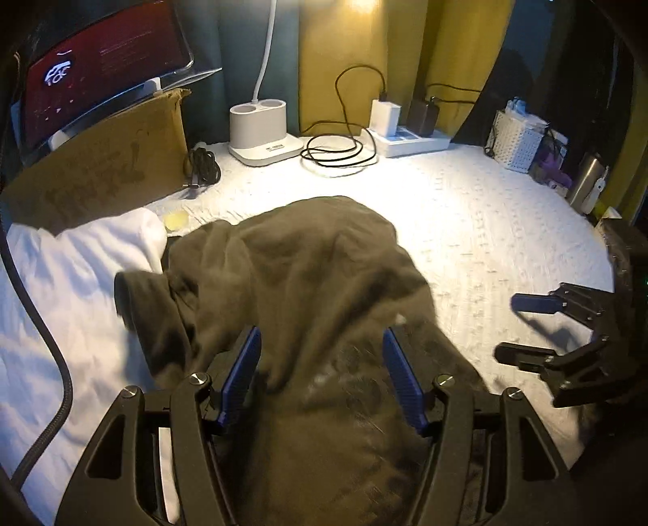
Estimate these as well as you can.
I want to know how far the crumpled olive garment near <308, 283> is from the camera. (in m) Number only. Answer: 0.171
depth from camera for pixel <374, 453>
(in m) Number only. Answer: 0.103
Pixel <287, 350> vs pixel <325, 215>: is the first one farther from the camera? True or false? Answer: False
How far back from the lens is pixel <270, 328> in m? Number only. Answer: 0.153
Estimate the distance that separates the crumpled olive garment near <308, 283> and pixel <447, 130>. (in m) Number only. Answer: 0.491
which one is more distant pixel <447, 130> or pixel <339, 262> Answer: pixel <447, 130>
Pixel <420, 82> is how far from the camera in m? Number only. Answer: 0.350
